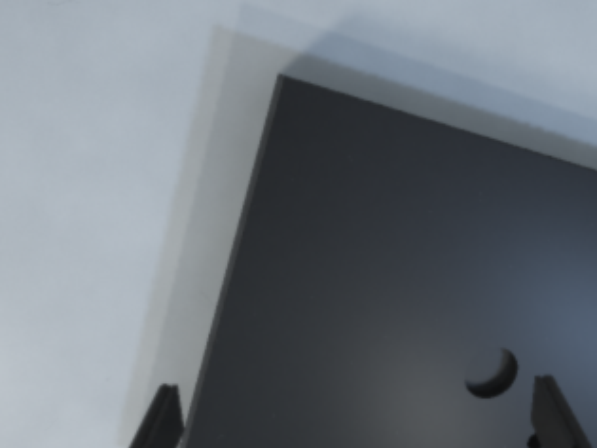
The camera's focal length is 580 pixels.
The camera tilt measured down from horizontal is 72°.
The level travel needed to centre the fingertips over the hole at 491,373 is 4 inches.
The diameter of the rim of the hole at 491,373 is 1 inch.
